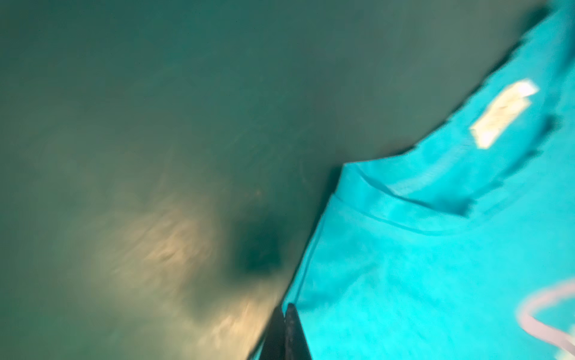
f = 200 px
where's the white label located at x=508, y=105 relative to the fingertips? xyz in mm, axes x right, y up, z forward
(145, 98, 36)
